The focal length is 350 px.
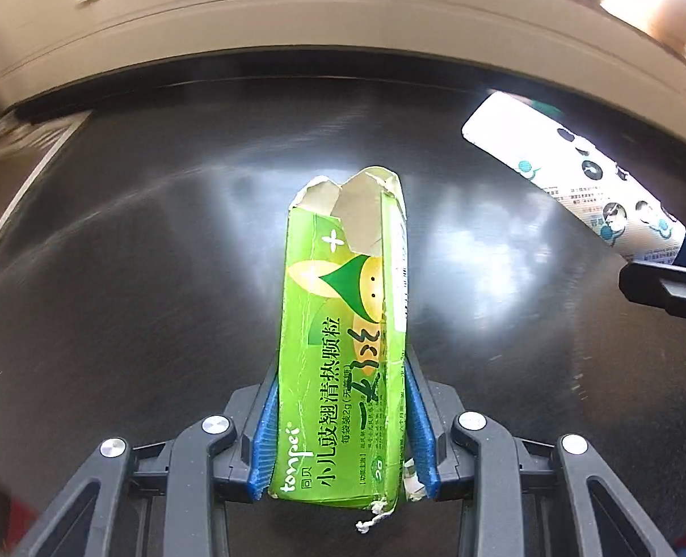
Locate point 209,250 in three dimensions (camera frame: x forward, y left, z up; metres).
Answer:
(0.235, 0.095, 0.020)

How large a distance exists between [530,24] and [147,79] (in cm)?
50.3

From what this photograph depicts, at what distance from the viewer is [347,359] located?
0.331 feet

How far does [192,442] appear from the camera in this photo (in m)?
0.069

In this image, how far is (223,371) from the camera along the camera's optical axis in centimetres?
19.0

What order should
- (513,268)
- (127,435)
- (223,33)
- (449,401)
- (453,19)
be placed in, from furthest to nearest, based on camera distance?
(223,33) → (453,19) → (513,268) → (127,435) → (449,401)

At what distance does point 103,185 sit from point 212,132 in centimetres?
12.5

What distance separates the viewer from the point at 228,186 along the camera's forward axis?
0.884 feet

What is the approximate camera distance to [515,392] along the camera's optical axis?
0.604 feet

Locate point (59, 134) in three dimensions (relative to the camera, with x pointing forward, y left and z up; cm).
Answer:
(33.2, 39.3, 19.7)

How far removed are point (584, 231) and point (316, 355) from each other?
27.7 cm

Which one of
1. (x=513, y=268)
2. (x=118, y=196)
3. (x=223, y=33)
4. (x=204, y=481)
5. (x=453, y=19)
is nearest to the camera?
(x=204, y=481)

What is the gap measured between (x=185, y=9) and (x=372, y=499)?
493 mm

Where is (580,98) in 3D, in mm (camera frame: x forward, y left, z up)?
(330, -309, 231)

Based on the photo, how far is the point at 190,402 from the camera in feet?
0.585

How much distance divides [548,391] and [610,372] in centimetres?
6.0

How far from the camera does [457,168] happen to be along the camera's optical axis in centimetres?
28.6

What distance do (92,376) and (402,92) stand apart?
407mm

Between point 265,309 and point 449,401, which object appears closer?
point 449,401

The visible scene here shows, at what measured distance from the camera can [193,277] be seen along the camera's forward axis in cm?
22.3

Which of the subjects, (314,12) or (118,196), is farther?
(314,12)

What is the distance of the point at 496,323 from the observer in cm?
20.8

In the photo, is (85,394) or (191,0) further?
(191,0)
